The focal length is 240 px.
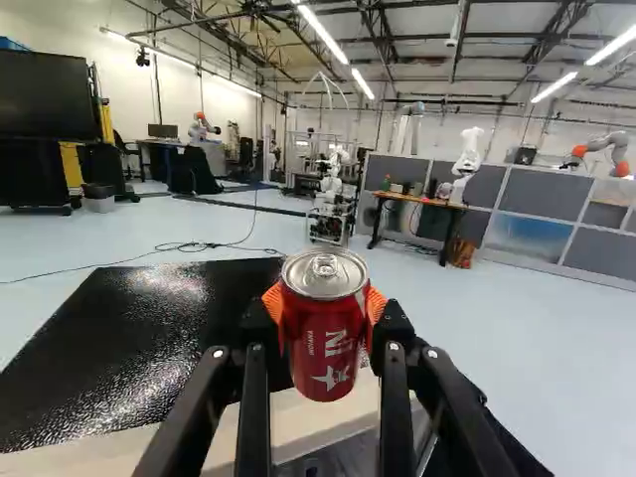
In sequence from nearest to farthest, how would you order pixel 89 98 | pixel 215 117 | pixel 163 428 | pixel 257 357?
pixel 163 428, pixel 257 357, pixel 89 98, pixel 215 117

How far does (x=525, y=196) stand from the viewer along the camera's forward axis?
2.783 m

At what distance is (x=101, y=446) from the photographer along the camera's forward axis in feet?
0.622

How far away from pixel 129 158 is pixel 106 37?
7.961 feet

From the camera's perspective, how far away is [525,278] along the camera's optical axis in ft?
8.934

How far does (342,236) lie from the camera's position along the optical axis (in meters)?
2.981

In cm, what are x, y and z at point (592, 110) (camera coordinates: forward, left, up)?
(547.1, -645.3, 341.9)

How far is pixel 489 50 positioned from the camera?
5810 millimetres

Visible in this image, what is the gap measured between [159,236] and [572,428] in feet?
11.927

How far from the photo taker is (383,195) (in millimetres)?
2959

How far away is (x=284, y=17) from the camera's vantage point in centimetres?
522.2

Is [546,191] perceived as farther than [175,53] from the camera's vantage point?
No

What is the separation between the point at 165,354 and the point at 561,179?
147.89 inches

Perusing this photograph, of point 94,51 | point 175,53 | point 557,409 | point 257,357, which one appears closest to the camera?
point 257,357

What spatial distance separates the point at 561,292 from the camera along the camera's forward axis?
244.0cm

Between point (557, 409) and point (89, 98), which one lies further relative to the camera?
point (89, 98)

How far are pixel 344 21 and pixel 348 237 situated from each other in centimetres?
564.6

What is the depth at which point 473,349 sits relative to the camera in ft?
4.982

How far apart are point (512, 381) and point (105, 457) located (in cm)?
174.6

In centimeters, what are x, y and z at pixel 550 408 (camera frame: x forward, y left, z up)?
(115.5, -111.7, -79.4)

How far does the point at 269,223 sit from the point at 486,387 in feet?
10.621

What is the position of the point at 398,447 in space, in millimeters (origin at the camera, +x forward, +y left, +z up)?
(83, -25, -70)

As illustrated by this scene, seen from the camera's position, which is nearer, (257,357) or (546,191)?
(257,357)
